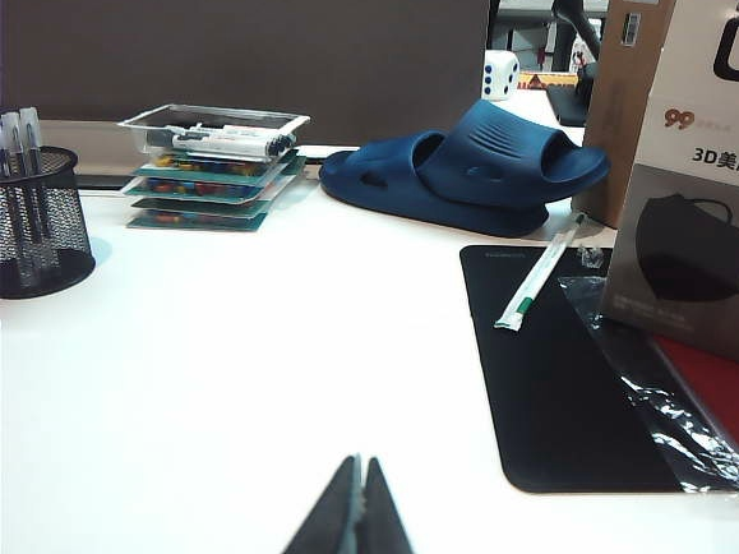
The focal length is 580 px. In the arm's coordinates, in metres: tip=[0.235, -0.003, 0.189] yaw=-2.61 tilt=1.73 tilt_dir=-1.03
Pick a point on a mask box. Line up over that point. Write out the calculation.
Mask box: at (723, 171)
Spot straight below the gripper: below the picture
Gap right in the picture ≈ 0.193 m
Gap up in the picture ≈ 0.281 m
Picture right, in the arm's axes = (cos(yaw), sin(yaw)) = (cos(-2.61), sin(-2.61)) = (-0.862, -0.507)
Picture up, in the arm's axes = (-sin(yaw), cos(yaw)) = (0.507, -0.862)
Move = gap right × picture right + gap up × picture up = 0.193 × (-0.862, -0.507) + 0.281 × (0.507, -0.862) = (-0.024, -0.340) m
Goal = tip + move = (0.235, -0.003) + (-0.024, -0.340) = (0.211, -0.343) m
Length of the move = √((-0.024)² + (-0.340)²) = 0.341 m
Already lined up (within 0.02 m)? 0.341 ≥ 0.02, so no
